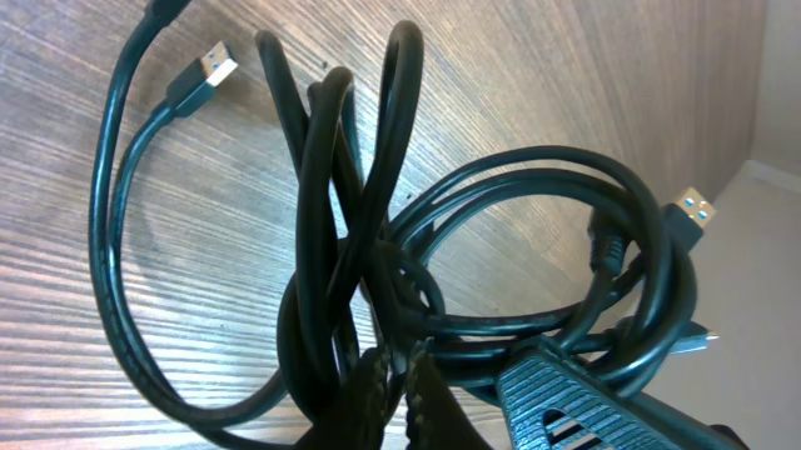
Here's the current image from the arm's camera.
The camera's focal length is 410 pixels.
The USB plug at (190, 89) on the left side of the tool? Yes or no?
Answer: yes
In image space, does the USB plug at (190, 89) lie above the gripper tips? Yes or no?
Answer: yes
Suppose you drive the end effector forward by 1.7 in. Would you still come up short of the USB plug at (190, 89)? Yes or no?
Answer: yes
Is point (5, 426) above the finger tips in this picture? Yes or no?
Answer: no
